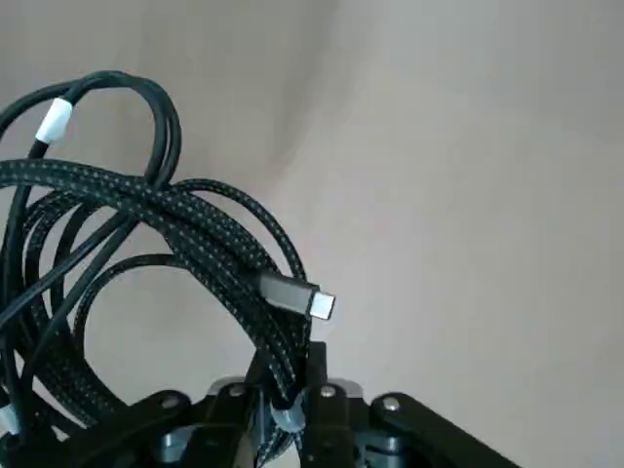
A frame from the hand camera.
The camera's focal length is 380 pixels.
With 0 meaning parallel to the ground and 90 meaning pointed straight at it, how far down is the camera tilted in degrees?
Roughly 73 degrees
